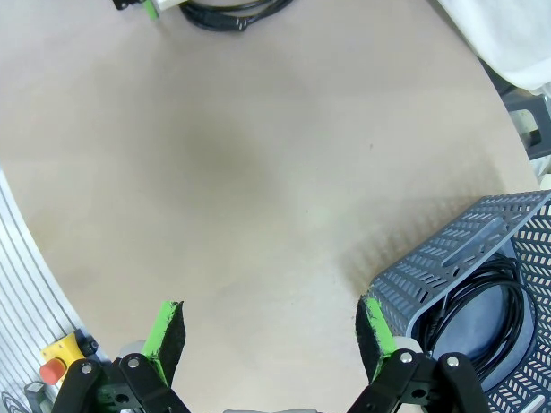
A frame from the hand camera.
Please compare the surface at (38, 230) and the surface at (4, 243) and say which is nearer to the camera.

The surface at (38, 230).

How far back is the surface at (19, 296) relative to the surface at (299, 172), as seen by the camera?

133 millimetres.

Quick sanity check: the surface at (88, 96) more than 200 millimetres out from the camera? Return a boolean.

True

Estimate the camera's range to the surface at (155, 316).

330 millimetres.

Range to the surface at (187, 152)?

324 millimetres.

